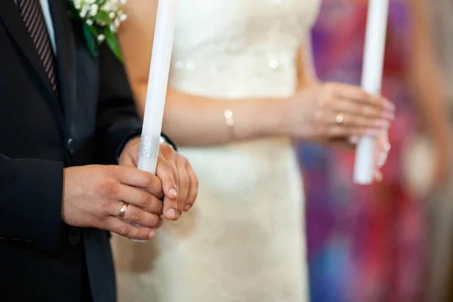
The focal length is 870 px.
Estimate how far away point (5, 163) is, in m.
1.17
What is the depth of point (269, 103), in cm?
155.1
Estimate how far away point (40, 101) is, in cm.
127.0
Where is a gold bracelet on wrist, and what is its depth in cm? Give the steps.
Position in the image: (229, 123)
Opposite edges: (227, 109), (233, 139)
Span in pixels = sqrt((233 - 227)^2 + (139 - 109)^2) = 31 px
Actual span: about 5.5 cm
Distance from the camera = focal length * actual span / span in pixels = 870 * 5.5 / 31 = 154.4 cm
